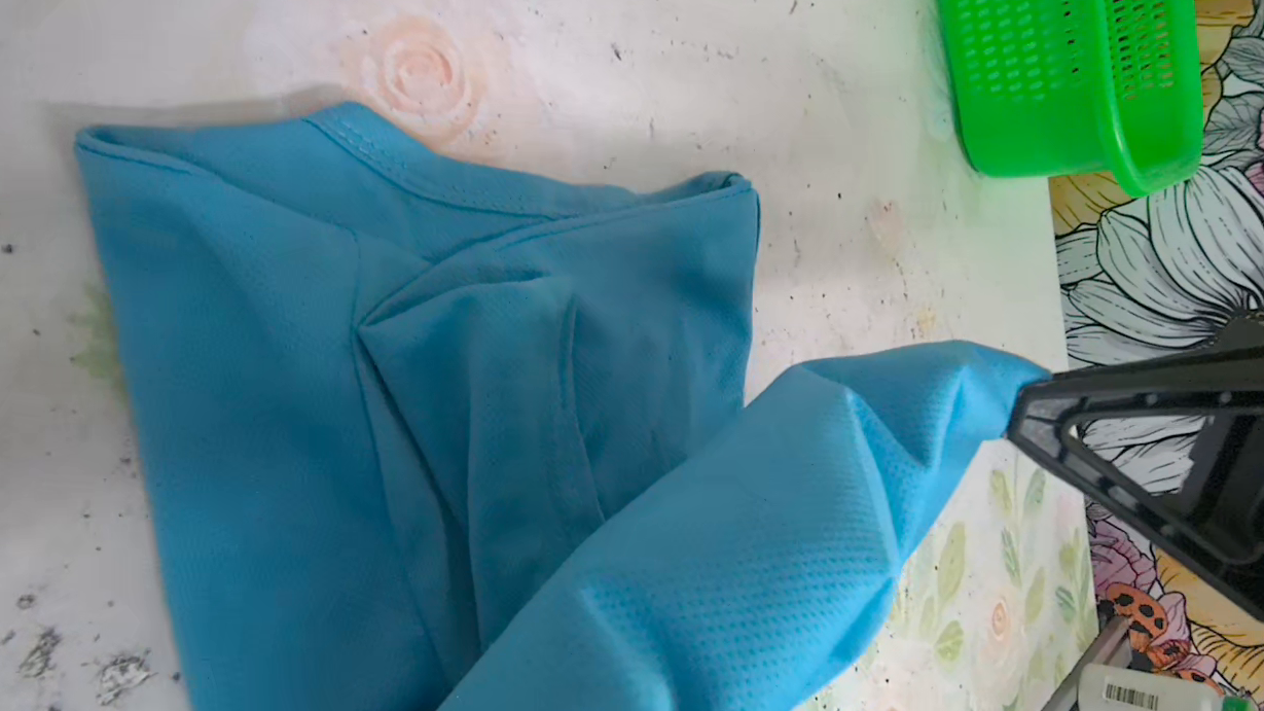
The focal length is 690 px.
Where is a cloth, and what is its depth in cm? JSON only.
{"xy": [461, 483], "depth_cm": 20.7}
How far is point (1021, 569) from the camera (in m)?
0.51
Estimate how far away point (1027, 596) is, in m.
0.51
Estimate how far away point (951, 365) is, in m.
0.18
